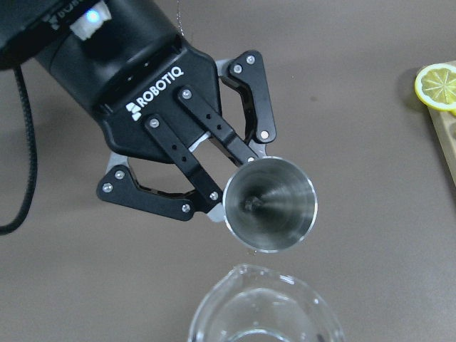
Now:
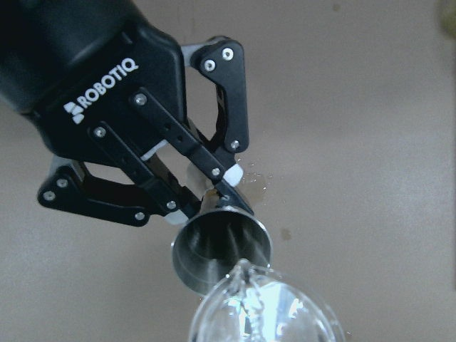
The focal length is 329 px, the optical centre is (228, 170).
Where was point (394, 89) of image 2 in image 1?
[379, 156]
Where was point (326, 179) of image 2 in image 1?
[335, 245]
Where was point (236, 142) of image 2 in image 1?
moved
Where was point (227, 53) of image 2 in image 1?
moved
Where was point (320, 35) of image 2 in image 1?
[305, 120]
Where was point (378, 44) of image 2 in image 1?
[355, 122]
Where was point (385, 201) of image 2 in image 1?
[399, 263]
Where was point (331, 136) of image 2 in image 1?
[331, 203]
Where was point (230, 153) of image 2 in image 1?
moved
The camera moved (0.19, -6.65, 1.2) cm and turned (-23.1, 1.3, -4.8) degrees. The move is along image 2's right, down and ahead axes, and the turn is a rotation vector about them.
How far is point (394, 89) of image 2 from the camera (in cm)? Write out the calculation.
Match in image 1: (379, 156)
Lens distortion: small
Without the rotation = (379, 156) rotated by (23.1, -1.3, 4.8) degrees = (391, 28)
Disparity in y = 28 - 89 = -61 px
Pixels from centre = 28 - 170 = -142 px
Depth = (focal length × move down - pixels from centre × move ahead) / disparity = (329 × (-6.65) - (-142) × 1.2) / (-61) = (-2187.85 - (-170.4)) / (-61) = -2017.45 / (-61) = 33.1 cm
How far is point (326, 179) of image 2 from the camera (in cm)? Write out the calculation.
Match in image 1: (335, 245)
Lens distortion: small
Without the rotation = (335, 245) rotated by (23.1, -1.3, 4.8) degrees = (324, 119)
Disparity in y = 119 - 179 = -60 px
Pixels from centre = 119 - 170 = -51 px
Depth = (focal length × move down - pixels from centre × move ahead) / disparity = (329 × (-6.65) - (-51) × 1.2) / (-60) = (-2187.85 - (-61.2)) / (-60) = -2126.65 / (-60) = 35.4 cm
